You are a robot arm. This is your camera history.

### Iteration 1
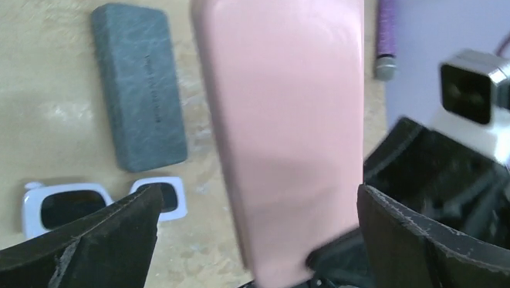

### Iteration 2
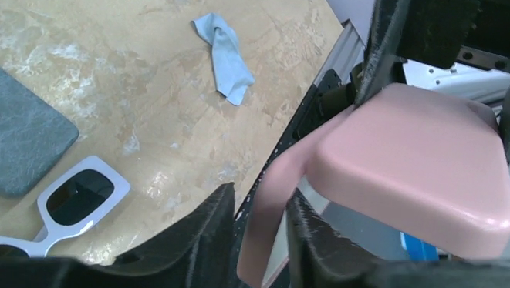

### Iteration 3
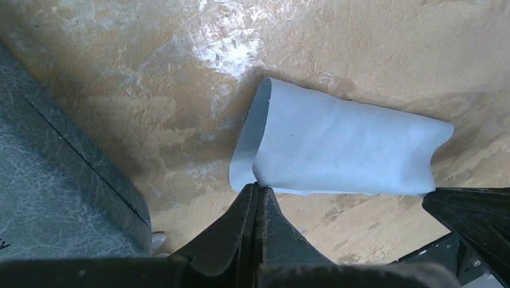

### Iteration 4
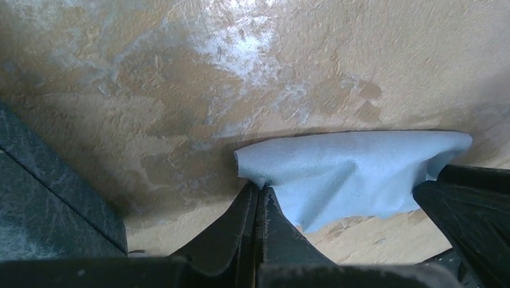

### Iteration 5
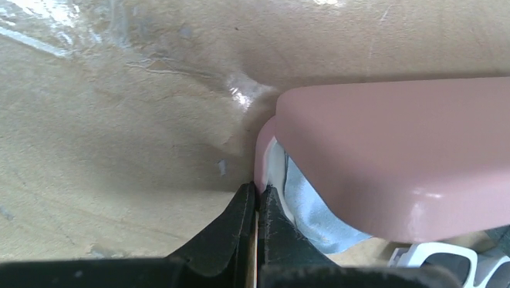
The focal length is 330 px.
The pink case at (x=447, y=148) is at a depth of 7.7 centimeters.
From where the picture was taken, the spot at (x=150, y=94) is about 11.8 centimeters away.
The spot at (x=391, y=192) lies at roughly 6.4 centimeters from the camera.
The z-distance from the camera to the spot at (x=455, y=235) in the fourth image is 16.5 centimeters.
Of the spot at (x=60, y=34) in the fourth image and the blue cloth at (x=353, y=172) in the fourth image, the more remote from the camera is the blue cloth at (x=353, y=172) in the fourth image.
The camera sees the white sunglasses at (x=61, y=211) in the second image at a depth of 25.6 centimeters.
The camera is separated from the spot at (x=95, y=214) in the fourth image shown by 11.3 centimeters.
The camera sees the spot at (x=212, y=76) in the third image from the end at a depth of 13.8 centimeters.
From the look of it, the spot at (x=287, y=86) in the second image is 53.1 centimeters from the camera.
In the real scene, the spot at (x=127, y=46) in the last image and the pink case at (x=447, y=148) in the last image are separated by 9.8 centimeters, point to point.
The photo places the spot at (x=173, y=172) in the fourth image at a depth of 13.0 centimeters.
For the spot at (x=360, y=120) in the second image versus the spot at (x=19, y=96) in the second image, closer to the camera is the spot at (x=360, y=120) in the second image.
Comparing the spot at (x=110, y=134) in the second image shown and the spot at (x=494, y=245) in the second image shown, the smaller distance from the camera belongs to the spot at (x=494, y=245) in the second image shown.
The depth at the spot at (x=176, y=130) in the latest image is 12.9 centimeters.
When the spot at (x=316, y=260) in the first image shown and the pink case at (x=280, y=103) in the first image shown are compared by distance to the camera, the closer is the pink case at (x=280, y=103) in the first image shown.
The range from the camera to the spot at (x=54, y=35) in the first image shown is 30.6 centimeters.
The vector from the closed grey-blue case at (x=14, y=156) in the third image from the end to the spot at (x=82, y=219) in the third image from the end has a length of 3.1 centimeters.
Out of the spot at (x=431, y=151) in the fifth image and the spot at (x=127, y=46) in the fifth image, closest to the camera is the spot at (x=431, y=151) in the fifth image.
